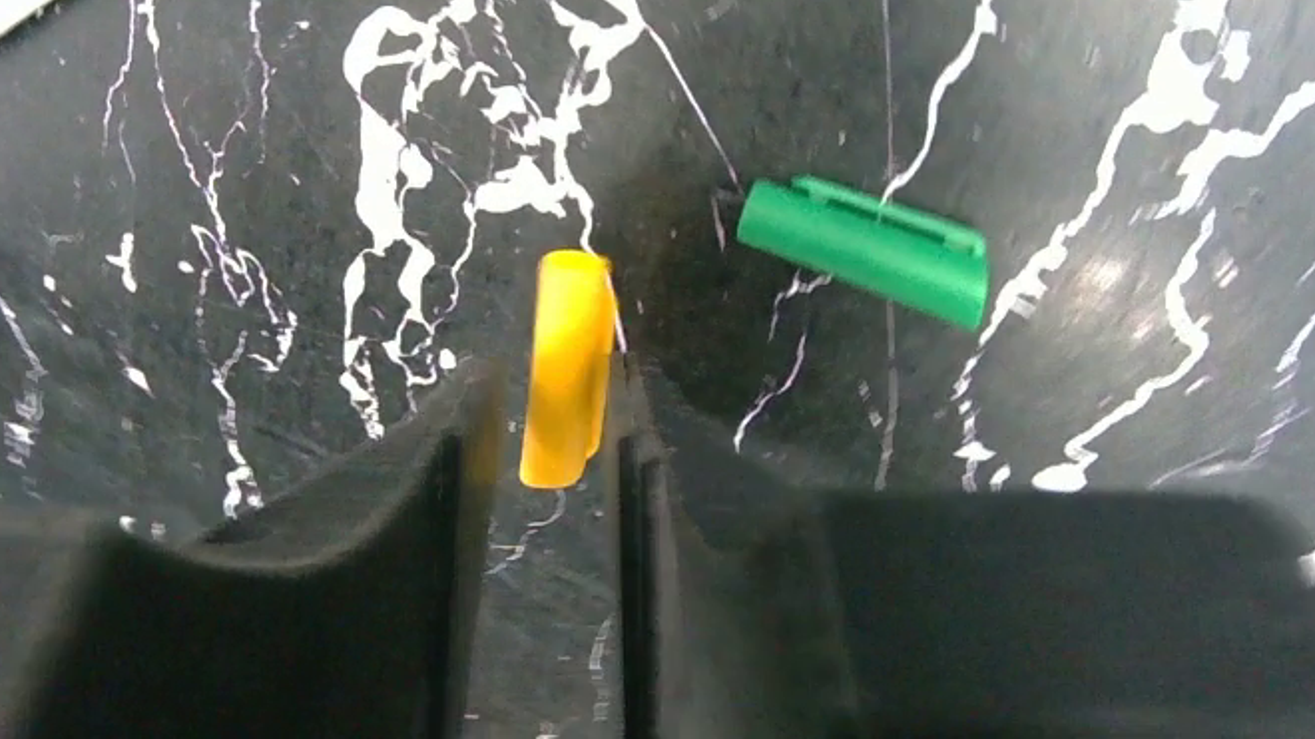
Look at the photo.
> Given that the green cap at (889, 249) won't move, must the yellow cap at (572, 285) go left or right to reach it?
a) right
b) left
a
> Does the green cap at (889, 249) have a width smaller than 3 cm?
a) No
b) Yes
b
